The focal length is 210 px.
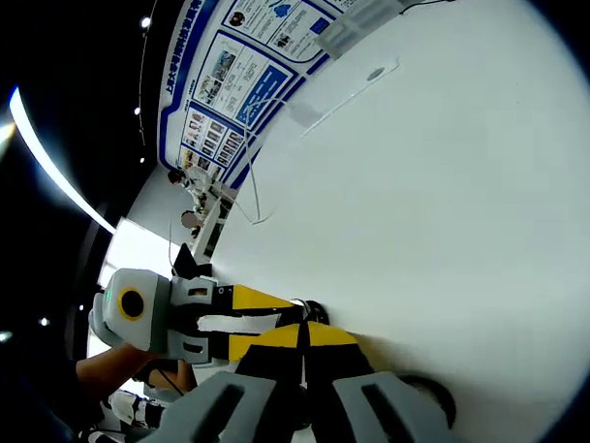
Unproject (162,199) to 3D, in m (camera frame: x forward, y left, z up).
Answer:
(3.649, 2.788, 0.485)

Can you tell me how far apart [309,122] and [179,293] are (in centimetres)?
37.1

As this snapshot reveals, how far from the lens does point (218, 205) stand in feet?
6.636

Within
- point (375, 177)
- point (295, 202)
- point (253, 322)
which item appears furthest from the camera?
point (295, 202)

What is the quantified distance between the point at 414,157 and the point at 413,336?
0.405ft

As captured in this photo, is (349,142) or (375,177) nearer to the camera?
(375,177)

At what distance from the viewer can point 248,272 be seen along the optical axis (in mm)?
310

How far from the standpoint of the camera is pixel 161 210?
11.836 ft

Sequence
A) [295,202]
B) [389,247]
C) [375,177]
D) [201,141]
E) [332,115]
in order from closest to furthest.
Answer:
[389,247] → [375,177] → [295,202] → [332,115] → [201,141]

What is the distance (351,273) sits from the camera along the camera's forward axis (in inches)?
5.38

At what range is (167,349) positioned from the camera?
0.130 metres

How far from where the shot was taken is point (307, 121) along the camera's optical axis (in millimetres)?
379

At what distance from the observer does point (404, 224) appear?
11.7 cm

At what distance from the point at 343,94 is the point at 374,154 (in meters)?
0.253

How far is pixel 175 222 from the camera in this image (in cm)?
375.1

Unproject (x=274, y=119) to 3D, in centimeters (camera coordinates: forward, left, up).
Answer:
(231.0, 26.1, 125.6)

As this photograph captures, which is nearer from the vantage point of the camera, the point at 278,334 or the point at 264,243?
the point at 278,334

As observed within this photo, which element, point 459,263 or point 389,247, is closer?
point 459,263

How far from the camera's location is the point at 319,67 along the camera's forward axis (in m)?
1.588

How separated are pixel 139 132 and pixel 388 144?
3.997 metres

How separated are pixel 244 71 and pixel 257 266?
2272 mm

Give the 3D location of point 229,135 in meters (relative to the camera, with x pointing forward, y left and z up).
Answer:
(2.655, 0.950, 1.235)

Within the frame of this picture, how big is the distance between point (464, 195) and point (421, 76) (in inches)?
7.09
